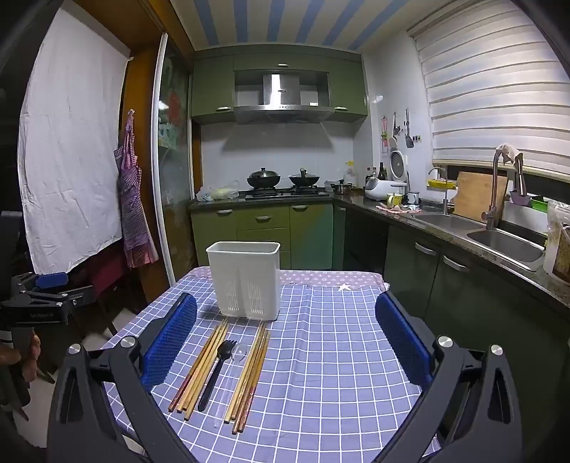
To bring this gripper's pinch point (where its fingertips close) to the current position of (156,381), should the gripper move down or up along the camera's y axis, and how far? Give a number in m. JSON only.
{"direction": "down", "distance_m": 0.021}

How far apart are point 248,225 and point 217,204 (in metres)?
0.318

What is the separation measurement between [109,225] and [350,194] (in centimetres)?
197.7

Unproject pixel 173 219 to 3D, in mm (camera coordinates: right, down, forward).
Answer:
(-818, -114, 1490)

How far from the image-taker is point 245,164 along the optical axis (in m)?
2.244

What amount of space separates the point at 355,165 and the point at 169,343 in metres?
2.548

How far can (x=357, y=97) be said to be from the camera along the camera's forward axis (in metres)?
1.821

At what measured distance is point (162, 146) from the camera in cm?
126.8

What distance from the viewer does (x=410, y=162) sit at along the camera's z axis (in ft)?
4.897

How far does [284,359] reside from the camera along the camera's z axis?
33.1 centimetres

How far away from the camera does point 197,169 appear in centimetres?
206.3

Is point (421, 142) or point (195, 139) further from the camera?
point (195, 139)

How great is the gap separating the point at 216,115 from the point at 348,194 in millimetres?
1497

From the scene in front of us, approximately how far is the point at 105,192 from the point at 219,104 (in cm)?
129.1

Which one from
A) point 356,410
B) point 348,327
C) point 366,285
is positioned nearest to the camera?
point 356,410

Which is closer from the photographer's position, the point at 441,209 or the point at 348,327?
the point at 348,327

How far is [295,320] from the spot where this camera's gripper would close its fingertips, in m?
0.341

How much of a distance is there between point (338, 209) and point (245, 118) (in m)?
1.278

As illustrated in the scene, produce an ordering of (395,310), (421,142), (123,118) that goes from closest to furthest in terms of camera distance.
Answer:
(395,310)
(123,118)
(421,142)

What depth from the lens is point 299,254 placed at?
6.674 ft

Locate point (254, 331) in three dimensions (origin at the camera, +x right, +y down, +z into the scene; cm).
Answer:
(-5.8, 19.4, 40.6)

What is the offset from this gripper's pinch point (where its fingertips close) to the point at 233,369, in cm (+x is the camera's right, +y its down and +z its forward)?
(-8.3, 18.7, 17.9)

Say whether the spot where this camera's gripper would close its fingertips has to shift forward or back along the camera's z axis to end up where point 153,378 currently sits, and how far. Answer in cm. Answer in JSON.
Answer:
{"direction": "back", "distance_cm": 7.0}

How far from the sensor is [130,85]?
983 mm

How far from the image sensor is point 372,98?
178.5 centimetres

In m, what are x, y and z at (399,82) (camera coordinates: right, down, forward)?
(1.027, -1.344, 1.380)

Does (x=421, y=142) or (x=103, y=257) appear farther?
(x=421, y=142)
